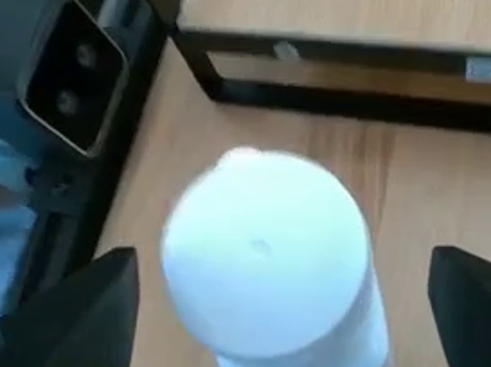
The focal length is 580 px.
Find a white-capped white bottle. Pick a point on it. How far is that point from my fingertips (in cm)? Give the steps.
Where the fingertips would meet: at (299, 271), depth ~ 10.9 cm
White-capped white bottle: at (272, 274), depth ~ 10.0 cm
Ahead = object depth - fingertip depth = 10.0 - 10.9 = -0.9 cm
Right of the fingertips ~ -0.6 cm
Down from the fingertips ~ -0.1 cm
Straight-line distance = sqrt(ahead**2 + right**2 + down**2) = sqrt((-0.9)**2 + (-0.6)**2 + (-0.1)**2) = 1.1 cm
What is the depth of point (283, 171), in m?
0.106
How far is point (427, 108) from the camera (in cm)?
19.4
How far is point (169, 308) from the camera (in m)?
0.195
